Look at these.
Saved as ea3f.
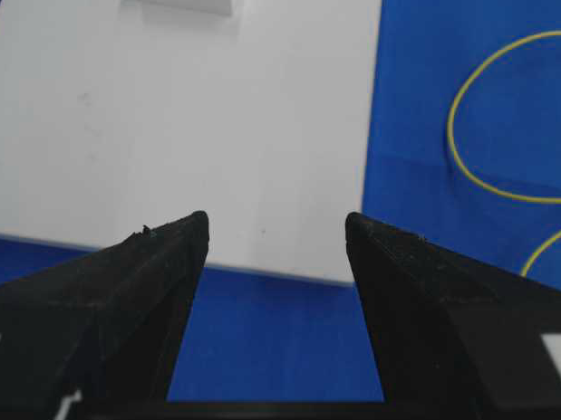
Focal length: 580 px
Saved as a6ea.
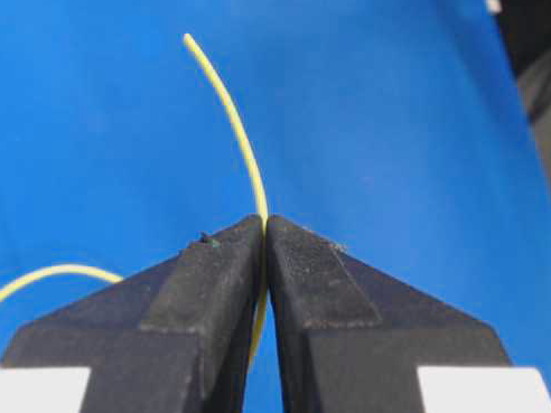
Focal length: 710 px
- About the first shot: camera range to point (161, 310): 5.4 in
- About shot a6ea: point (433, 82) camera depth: 11.5 in
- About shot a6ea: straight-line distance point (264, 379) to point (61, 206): 3.9 in
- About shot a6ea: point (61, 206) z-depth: 10.0 in
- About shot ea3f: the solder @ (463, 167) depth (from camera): 12.5 in
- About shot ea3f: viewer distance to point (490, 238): 12.3 in
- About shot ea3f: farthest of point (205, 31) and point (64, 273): point (205, 31)
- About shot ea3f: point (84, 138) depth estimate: 12.0 in
